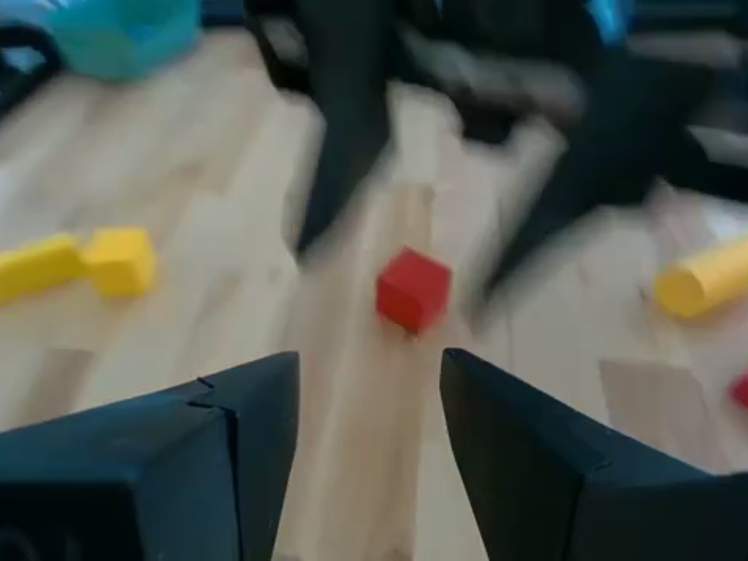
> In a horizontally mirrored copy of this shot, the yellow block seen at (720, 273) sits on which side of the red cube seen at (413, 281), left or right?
Left
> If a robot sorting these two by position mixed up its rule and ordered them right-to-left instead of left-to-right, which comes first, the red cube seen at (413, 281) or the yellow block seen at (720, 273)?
The yellow block
